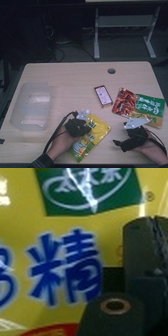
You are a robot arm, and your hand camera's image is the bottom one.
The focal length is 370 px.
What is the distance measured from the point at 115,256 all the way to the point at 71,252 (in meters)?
0.01

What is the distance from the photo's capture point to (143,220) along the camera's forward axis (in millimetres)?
97

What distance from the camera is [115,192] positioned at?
0.323 ft

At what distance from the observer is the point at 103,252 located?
0.10m

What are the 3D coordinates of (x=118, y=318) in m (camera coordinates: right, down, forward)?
(0.006, 0.012, 0.068)

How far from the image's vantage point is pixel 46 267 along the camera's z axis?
0.304 ft

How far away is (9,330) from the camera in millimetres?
90

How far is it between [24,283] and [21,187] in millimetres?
25

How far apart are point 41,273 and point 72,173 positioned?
0.093ft

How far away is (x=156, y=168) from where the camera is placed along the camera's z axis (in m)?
0.10

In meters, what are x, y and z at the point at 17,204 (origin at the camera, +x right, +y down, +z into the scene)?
(-0.017, -0.012, 0.095)

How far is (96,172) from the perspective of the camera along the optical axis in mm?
99

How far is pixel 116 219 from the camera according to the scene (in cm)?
9.7

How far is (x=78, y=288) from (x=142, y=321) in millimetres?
29

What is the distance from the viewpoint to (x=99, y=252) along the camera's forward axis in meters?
0.10

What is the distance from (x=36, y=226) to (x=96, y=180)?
0.02 metres

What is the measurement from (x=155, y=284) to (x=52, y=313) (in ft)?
0.09

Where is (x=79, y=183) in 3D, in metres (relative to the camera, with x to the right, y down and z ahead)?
(-0.001, -0.019, 0.099)
